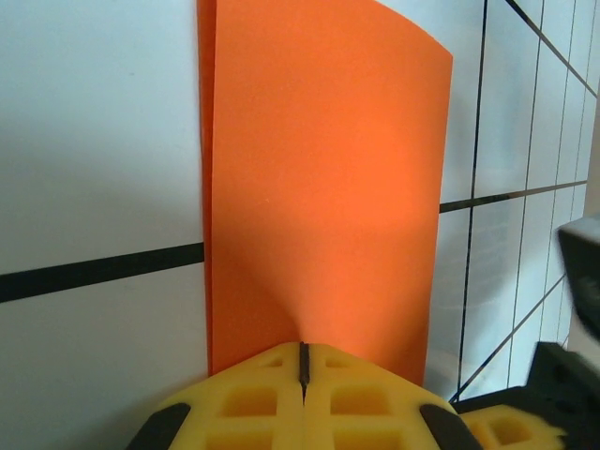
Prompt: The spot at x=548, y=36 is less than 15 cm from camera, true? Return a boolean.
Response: False

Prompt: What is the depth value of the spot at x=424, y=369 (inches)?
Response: 5.7 in.

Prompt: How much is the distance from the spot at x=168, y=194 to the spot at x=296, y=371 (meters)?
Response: 0.043 m.

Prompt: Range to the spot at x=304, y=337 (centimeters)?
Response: 9.2 cm.

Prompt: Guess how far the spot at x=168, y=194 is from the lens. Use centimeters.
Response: 6.2 cm.

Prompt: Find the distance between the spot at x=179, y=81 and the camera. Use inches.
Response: 2.4 in.

